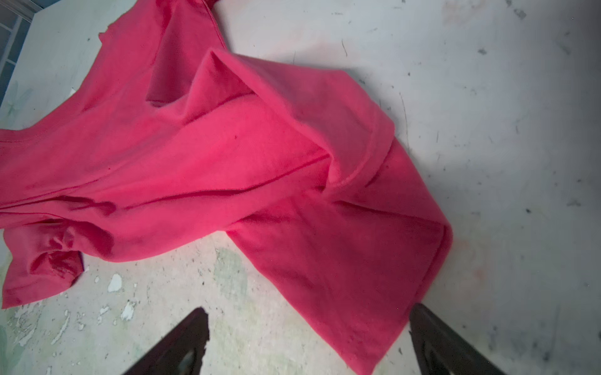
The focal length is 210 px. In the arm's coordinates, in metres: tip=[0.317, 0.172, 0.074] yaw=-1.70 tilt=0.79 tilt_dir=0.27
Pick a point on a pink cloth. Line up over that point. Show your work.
Pink cloth: at (197, 139)
Where the gripper would land: (333, 292)
Error right in the image ≈ -0.103 m
Error up in the image ≈ 0.111 m
Image right, in the arm's axes = (cos(yaw), sin(yaw)) = (cos(-1.70), sin(-1.70)) = (-0.129, -0.992)
Image up, in the arm's axes = (-sin(yaw), cos(yaw)) = (0.992, -0.129)
Move = error right * image right + error up * image up = -0.103 * (-0.129, -0.992) + 0.111 * (0.992, -0.129) = (0.123, 0.088) m
Goal = tip + move = (0.317, 0.172) + (0.123, 0.088) = (0.440, 0.260) m
Distance to move = sqrt(0.123^2 + 0.088^2) = 0.151 m
Lined up before moving (within 0.02 m)? 0.151 >= 0.02, so no
